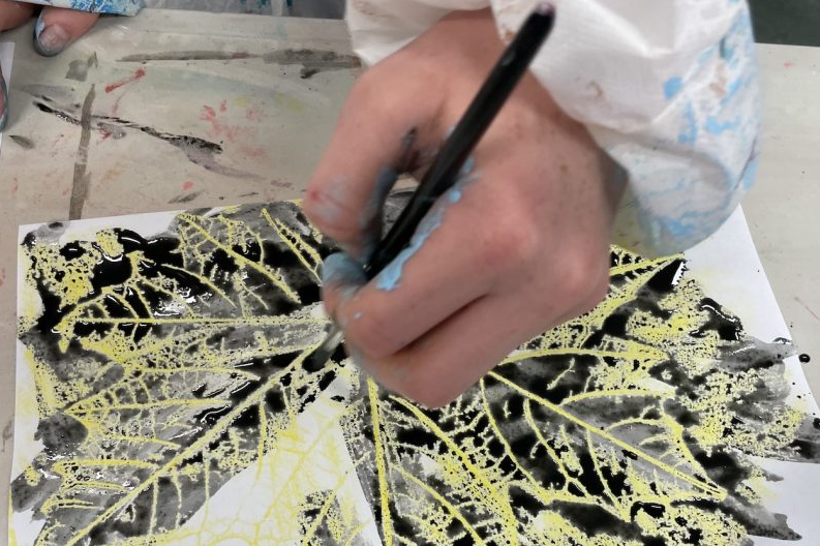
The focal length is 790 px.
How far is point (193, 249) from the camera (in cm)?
36.3
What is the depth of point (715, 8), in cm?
21.7
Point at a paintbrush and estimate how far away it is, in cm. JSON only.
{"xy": [452, 154], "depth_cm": 20.3}
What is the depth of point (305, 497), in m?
0.321
